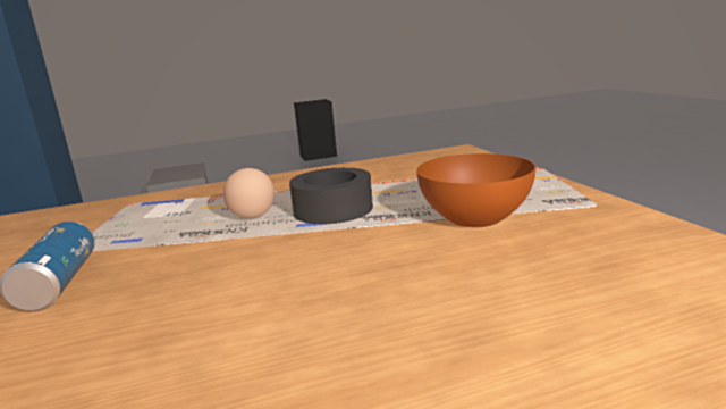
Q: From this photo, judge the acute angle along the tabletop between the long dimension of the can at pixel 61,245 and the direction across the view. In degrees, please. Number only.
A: 77
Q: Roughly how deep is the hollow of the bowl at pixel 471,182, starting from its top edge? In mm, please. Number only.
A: 61
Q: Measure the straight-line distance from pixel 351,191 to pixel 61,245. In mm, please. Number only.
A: 339
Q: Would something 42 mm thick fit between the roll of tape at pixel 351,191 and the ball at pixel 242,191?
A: no
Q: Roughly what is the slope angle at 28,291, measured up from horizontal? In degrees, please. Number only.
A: 90
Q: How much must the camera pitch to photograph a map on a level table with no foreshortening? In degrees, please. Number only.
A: 72
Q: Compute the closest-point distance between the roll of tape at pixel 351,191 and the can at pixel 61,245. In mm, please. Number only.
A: 250
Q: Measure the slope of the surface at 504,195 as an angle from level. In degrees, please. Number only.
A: 76
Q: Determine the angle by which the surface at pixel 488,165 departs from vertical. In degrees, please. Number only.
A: 11
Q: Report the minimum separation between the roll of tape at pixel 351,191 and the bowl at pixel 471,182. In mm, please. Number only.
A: 74
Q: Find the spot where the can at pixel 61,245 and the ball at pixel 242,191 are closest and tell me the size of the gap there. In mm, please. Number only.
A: 166
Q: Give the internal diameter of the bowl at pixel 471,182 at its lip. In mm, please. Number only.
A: 142
